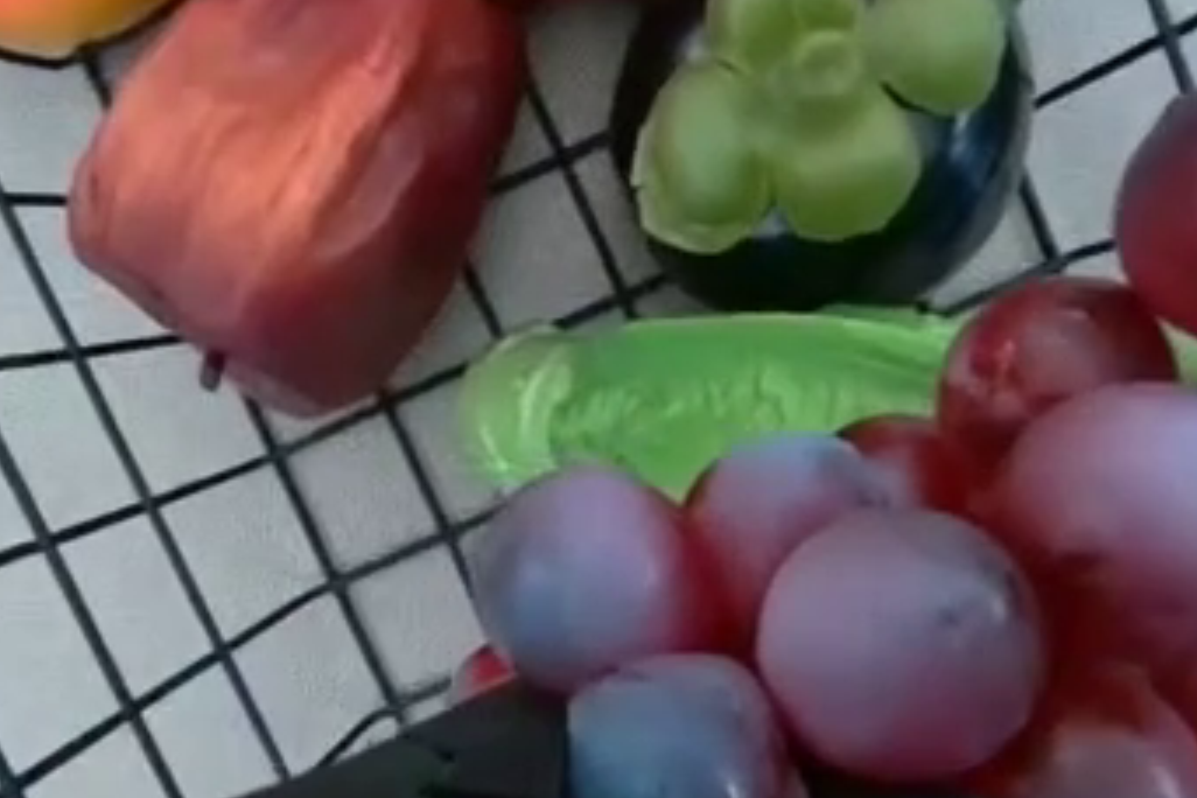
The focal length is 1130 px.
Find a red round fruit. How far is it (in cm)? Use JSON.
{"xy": [1062, 341], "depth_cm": 8.3}
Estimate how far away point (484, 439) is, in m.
0.173
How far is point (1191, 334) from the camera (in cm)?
8.4
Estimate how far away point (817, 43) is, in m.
0.137
